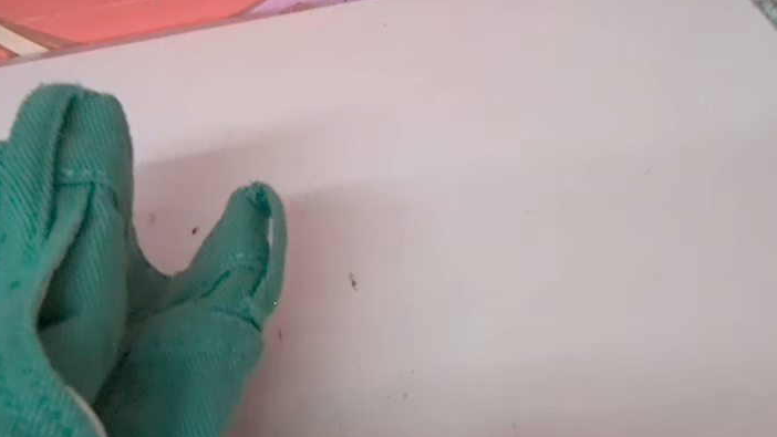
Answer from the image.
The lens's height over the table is 21 centimeters.
